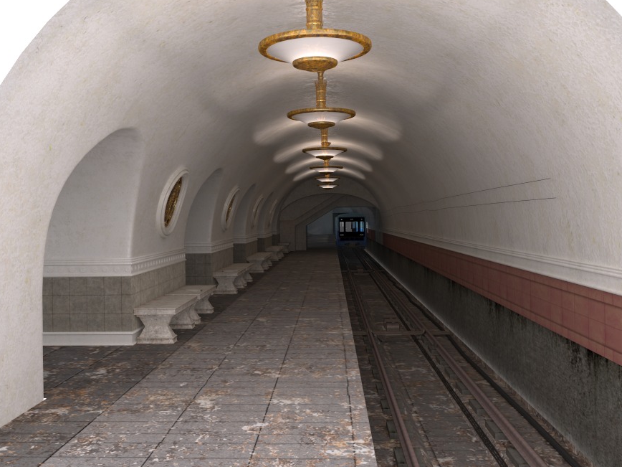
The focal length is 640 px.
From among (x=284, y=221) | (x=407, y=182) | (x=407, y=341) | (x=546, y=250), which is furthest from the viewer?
(x=284, y=221)

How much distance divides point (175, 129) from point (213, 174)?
204 inches

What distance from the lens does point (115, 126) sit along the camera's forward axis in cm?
692

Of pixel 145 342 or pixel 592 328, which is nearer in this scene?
pixel 592 328

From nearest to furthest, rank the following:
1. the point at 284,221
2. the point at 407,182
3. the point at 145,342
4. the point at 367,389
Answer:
the point at 145,342 < the point at 367,389 < the point at 407,182 < the point at 284,221

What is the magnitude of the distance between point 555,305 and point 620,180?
2550mm

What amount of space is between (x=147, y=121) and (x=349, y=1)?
9.35ft

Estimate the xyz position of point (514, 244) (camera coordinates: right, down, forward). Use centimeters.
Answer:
(304, 17, 958)

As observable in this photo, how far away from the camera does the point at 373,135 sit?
1560 centimetres

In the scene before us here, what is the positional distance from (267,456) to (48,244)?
566 centimetres

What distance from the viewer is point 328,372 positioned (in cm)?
723

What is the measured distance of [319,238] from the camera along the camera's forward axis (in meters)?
56.8

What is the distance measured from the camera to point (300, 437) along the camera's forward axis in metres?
5.09

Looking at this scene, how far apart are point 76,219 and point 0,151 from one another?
406 centimetres

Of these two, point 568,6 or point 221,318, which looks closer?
point 568,6

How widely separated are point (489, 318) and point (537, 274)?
10.6ft

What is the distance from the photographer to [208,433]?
5209mm

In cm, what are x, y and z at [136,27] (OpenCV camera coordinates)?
(-155, -183, 558)

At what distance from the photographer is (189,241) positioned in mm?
14953

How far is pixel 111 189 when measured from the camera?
28.6 feet

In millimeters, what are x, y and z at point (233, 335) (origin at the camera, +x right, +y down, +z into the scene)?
(-1167, 1539, 9620)

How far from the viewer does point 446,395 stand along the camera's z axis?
1039 centimetres
